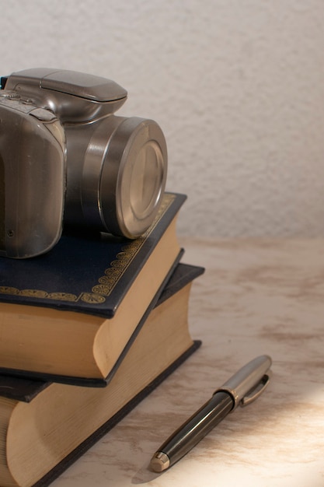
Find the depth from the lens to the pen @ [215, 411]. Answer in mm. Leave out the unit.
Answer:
637
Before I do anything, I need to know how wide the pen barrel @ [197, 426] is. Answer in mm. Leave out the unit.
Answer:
13
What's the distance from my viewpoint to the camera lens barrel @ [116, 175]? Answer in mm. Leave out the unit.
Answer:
632
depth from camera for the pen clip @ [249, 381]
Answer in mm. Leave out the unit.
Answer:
671
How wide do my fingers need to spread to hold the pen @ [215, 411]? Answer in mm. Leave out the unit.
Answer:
12
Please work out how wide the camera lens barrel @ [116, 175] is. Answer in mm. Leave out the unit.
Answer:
67
